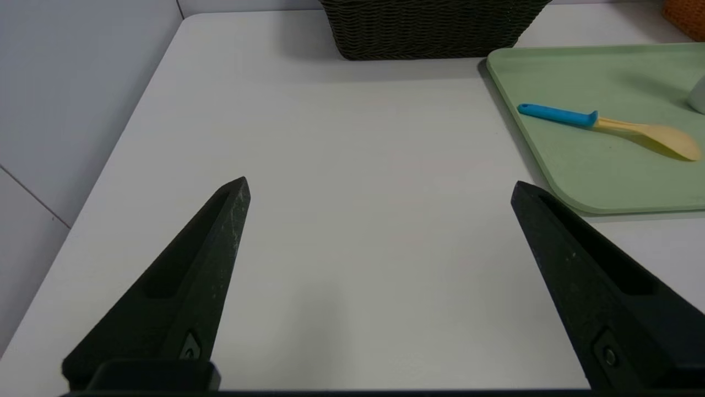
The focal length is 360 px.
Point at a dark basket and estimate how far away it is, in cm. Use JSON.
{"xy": [385, 29], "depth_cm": 42.2}
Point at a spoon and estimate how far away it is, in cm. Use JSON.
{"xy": [667, 135], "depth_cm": 35.0}
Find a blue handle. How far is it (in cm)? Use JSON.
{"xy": [564, 116], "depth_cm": 37.3}
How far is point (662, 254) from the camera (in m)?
0.279
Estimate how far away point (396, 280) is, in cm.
26.9
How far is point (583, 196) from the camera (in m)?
0.316
